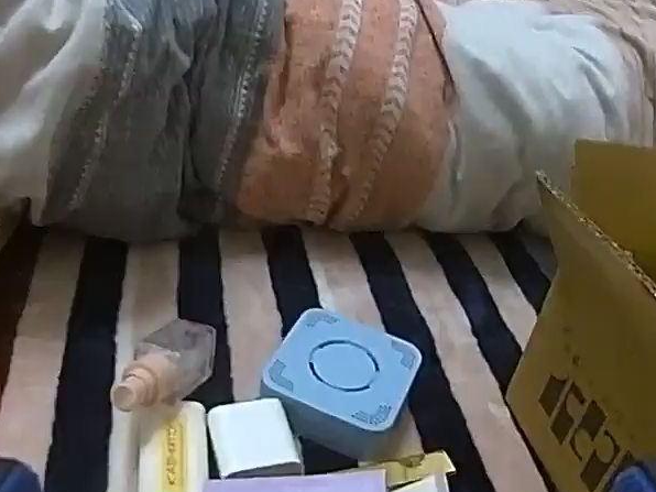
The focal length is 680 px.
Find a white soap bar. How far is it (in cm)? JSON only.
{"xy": [172, 483], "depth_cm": 31.8}
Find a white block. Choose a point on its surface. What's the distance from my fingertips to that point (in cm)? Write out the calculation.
Where the fingertips would meet: pixel (330, 441), depth ~ 13.1 cm
White block: pixel (254, 437), depth ~ 34.5 cm
Forward = object depth - fingertip depth = 34.5 - 13.1 = 21.4 cm
Right of the fingertips ~ -4.0 cm
Down from the fingertips ~ 5.5 cm
Total distance = sqrt(forward**2 + right**2 + down**2) = sqrt(21.4**2 + (-4.0)**2 + 5.5**2) = 22.5 cm
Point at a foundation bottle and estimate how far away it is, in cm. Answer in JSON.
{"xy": [165, 363], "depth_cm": 34.9}
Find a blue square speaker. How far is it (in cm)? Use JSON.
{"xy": [341, 379], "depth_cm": 38.8}
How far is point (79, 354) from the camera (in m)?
0.393
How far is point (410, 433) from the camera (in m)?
0.395
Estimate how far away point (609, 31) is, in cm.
50.1
